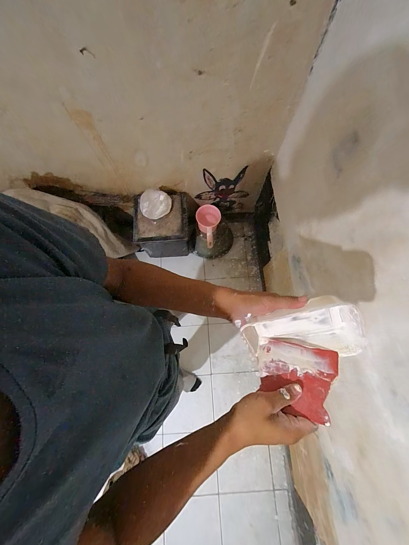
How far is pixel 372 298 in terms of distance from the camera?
49.9 centimetres

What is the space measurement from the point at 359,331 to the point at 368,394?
14.31 inches

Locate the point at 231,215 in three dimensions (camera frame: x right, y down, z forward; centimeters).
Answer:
(17.6, -36.9, 139.0)

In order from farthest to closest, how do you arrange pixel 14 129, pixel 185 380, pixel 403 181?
pixel 185 380
pixel 14 129
pixel 403 181

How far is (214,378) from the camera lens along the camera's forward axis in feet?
4.175

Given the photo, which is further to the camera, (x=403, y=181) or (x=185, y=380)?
(x=185, y=380)

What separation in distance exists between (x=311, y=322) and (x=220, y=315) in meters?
0.154

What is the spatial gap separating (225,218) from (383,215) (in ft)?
3.285

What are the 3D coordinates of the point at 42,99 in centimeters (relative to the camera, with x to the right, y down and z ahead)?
(-51.2, -54.7, 67.3)

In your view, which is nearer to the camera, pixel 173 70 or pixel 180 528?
pixel 173 70

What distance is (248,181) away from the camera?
1157mm

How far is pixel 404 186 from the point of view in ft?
1.319

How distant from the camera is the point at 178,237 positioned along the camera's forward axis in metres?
1.111

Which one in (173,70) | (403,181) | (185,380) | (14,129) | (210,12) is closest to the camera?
(403,181)

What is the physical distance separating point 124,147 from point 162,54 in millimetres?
357

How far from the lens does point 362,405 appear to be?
56.2 centimetres

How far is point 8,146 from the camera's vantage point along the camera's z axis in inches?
31.27

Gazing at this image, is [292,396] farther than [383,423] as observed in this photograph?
No

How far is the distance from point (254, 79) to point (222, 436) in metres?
0.974

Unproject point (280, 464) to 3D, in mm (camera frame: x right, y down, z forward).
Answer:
(412, 1037, 1149)

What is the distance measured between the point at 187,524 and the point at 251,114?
195.9 centimetres

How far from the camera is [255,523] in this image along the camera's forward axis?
1088mm

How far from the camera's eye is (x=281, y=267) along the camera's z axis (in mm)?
1040
